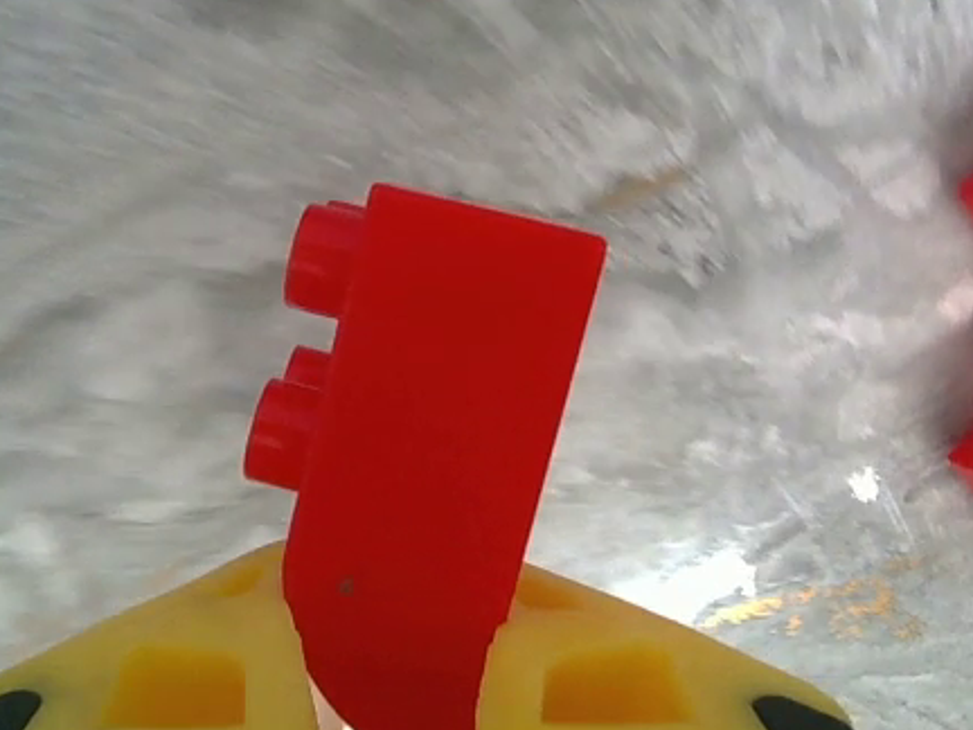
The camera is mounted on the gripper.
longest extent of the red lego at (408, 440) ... 0.038 m.
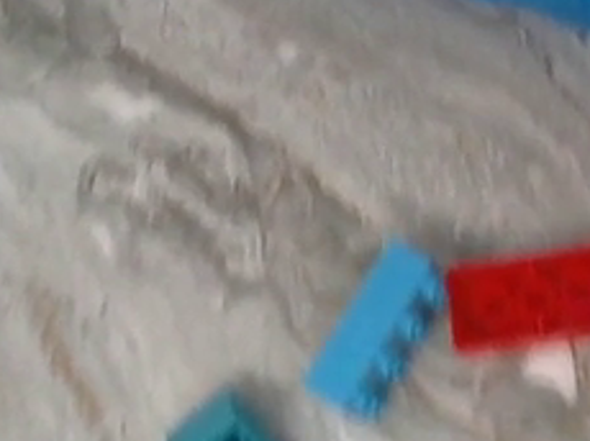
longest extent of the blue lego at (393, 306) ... 0.061 m.
